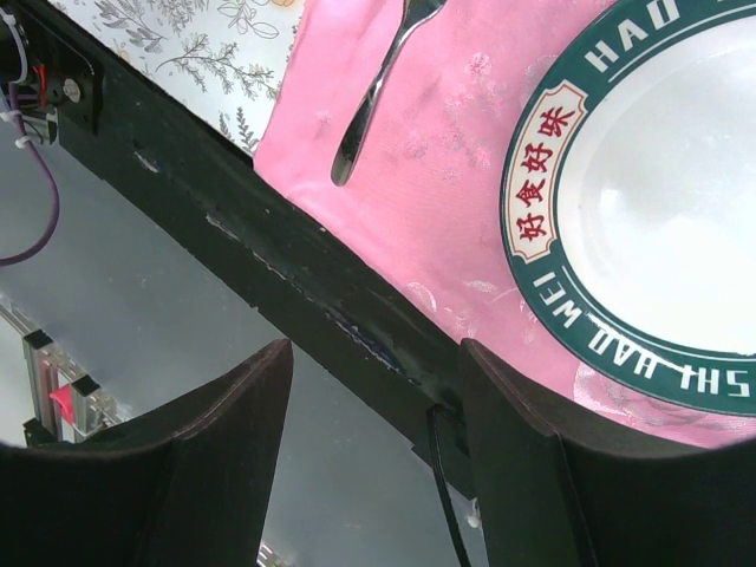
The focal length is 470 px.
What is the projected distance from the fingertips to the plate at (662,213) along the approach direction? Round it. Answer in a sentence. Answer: Looking down the gripper's axis, the fingertips are behind the plate at (662,213) by 9 cm.
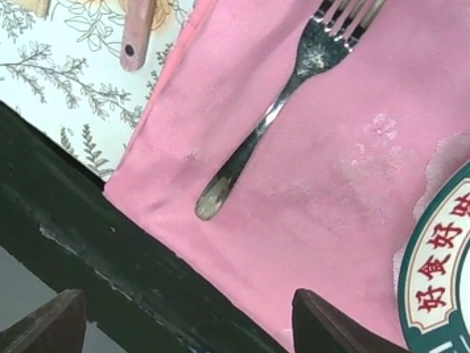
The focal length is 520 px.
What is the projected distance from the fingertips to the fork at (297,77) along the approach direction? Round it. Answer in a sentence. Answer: Looking down the gripper's axis, the fingertips are behind the fork at (297,77) by 13 cm.
